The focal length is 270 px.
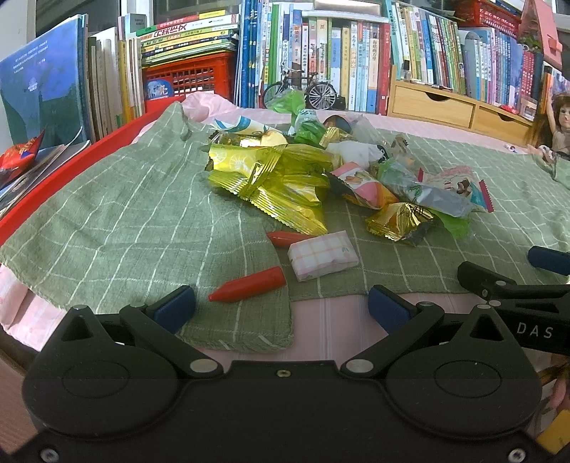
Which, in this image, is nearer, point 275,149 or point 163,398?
point 163,398

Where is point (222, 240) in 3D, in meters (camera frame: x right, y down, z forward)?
(-0.043, 0.011, 0.184)

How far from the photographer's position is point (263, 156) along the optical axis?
0.599 ft

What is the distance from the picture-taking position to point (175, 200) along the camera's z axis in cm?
23.0

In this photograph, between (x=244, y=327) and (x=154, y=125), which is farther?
(x=154, y=125)

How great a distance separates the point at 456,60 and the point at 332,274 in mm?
711

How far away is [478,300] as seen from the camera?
0.142 m

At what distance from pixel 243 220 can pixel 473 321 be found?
15.1cm

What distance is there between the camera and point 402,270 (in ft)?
0.548

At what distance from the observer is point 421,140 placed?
403mm

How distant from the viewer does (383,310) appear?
0.395ft

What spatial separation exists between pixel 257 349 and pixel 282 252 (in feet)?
0.235

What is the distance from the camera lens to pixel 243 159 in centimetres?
18.1

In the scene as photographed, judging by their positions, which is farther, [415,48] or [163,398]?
[415,48]

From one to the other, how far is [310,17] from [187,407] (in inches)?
25.95

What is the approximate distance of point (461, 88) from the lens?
0.531m

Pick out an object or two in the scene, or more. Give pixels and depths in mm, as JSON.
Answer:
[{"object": "small gold wrapper", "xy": [399, 221], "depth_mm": 185}, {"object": "pink-orange packet", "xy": [363, 185], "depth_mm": 183}, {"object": "checked tissue pack", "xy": [322, 255], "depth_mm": 162}, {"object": "green checked cloth", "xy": [125, 214], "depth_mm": 208}, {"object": "red basket", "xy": [189, 75], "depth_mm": 499}]

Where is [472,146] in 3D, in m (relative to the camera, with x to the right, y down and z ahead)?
(0.371, -0.153, 0.407)
